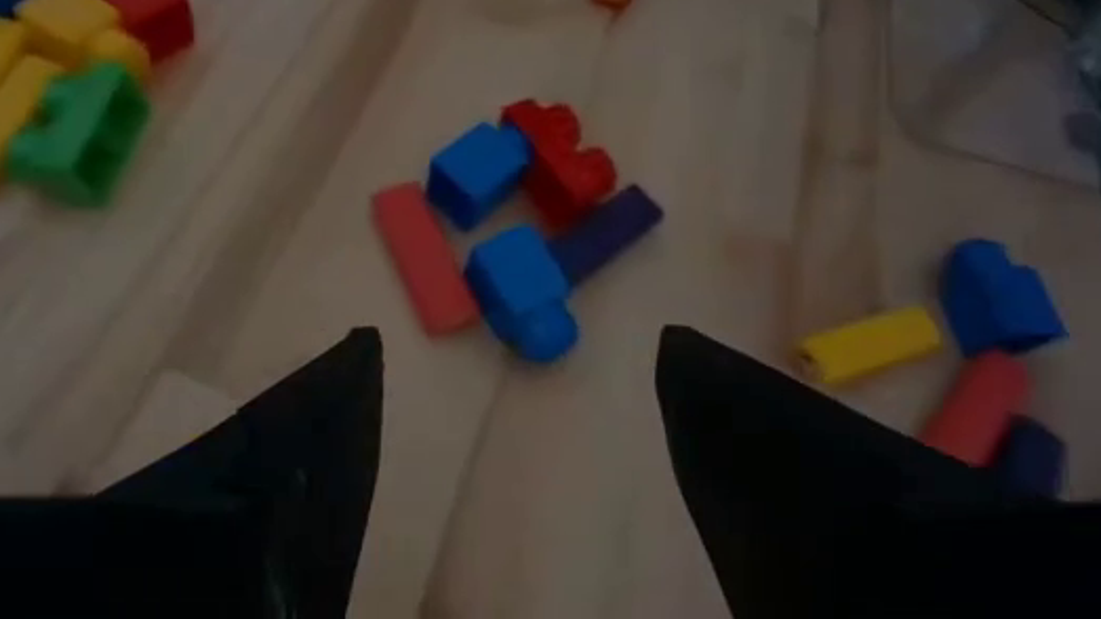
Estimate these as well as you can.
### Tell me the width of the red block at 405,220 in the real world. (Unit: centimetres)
2.6cm.

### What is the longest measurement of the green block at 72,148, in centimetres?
7.0cm.

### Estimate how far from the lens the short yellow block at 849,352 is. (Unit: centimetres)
33.1cm.

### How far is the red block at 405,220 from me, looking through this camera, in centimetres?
32.8cm.

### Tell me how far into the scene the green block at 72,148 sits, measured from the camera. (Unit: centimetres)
29.9cm.

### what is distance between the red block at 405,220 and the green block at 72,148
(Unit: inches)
5.9in.

